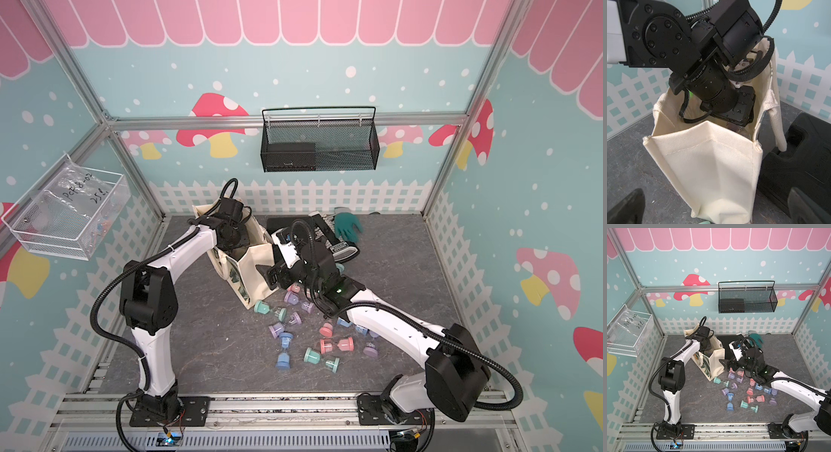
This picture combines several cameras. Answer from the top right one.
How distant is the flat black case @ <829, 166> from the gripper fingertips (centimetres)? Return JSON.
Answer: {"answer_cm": 31.2}
